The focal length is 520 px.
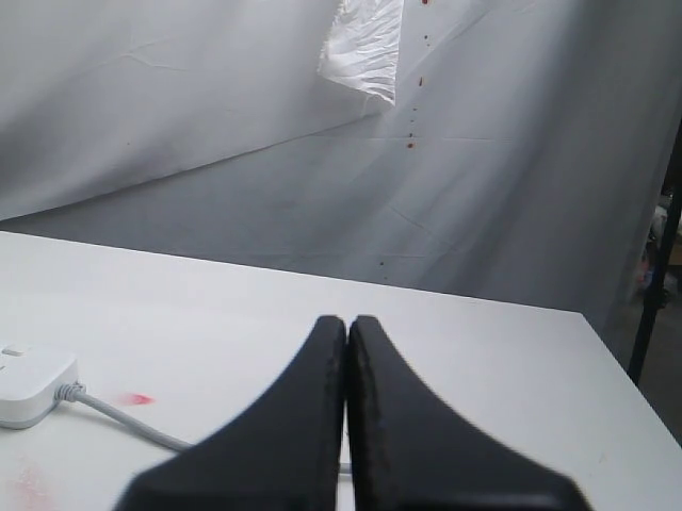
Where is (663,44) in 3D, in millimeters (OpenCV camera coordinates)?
(591, -353, 971)

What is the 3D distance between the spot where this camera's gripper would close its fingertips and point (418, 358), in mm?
450

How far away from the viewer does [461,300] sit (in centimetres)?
69.6

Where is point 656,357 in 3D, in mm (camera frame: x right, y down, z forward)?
(827, 317, 1389)

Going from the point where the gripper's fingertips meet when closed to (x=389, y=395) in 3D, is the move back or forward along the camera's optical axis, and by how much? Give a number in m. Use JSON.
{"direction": "back", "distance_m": 0.039}

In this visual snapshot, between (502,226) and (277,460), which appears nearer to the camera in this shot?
(277,460)

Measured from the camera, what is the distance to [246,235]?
3.467 ft

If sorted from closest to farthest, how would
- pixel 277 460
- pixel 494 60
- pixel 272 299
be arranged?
pixel 277 460 < pixel 272 299 < pixel 494 60

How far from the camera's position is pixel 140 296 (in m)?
0.600

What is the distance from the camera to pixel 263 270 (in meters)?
0.706

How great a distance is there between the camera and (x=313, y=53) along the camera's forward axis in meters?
0.951

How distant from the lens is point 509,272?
3.632 feet

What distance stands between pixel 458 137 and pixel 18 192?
2.780 feet

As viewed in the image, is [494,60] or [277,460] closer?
[277,460]

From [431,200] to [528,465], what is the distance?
100.5cm

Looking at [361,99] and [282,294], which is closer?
[282,294]

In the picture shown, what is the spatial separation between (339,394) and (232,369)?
0.429 meters

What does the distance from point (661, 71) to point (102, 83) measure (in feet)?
3.352

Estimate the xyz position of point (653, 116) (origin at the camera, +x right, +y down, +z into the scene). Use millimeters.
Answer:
(595, -228, 1009)

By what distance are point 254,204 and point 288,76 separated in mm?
254

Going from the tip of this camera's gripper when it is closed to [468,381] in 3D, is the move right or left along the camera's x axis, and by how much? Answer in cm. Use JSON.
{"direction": "right", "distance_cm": 12.5}

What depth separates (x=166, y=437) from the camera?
1.318 ft

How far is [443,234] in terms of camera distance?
3.522 ft

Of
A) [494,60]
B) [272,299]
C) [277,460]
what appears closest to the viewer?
[277,460]

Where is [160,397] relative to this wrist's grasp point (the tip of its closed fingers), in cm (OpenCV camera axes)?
(-15.3, 10.2, 32.5)

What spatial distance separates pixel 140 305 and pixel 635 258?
0.986m

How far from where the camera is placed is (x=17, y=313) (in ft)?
1.756
